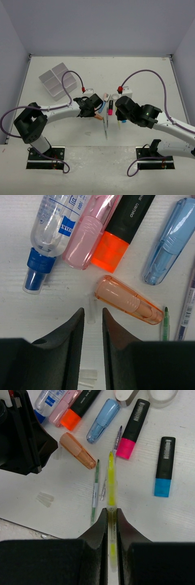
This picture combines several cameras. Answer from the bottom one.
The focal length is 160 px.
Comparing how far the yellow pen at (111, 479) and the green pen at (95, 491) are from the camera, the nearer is the yellow pen.
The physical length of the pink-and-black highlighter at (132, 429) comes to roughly 10.5cm.
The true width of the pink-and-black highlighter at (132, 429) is 2.6cm.
